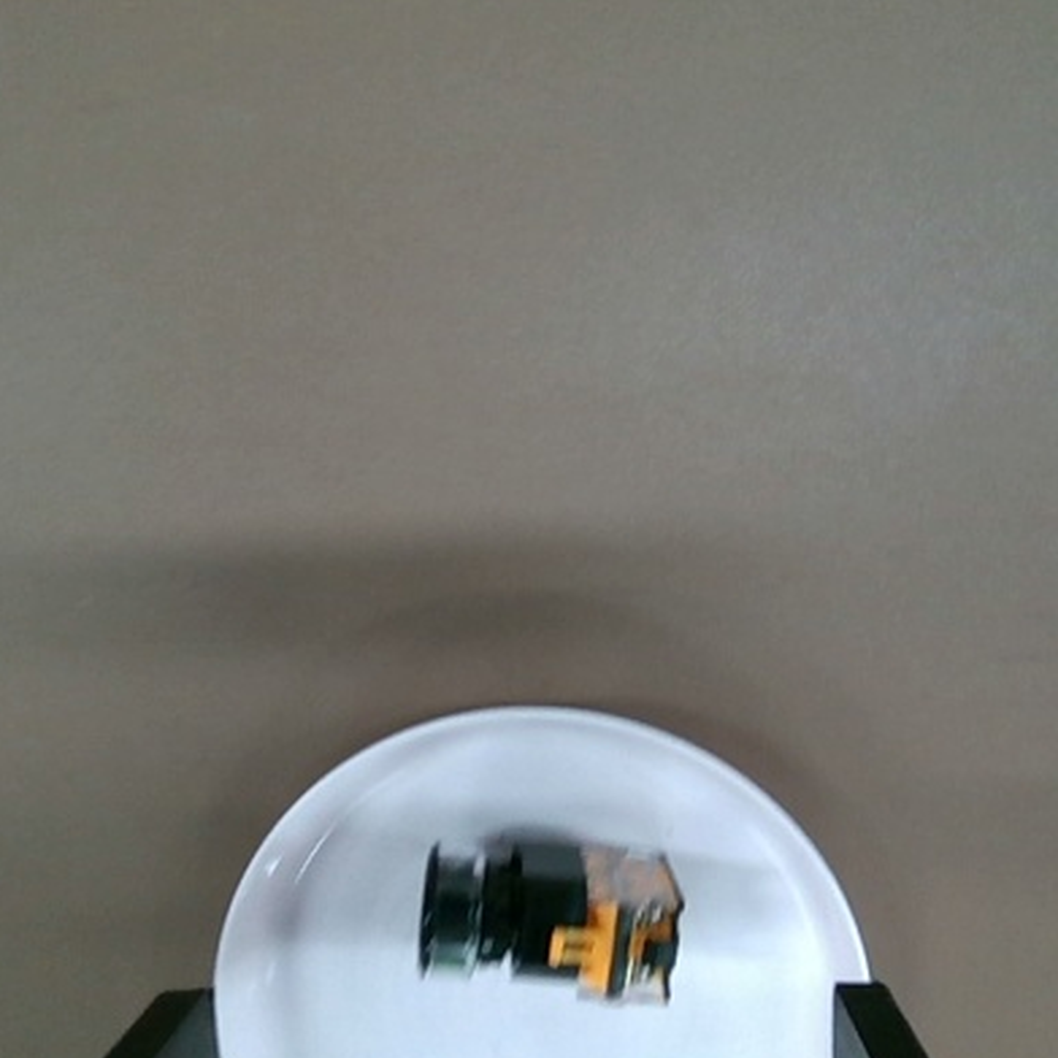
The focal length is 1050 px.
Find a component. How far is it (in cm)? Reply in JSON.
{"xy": [572, 910], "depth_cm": 26.5}
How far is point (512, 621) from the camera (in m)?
0.291
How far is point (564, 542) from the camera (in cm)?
28.7
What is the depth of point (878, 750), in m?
0.292
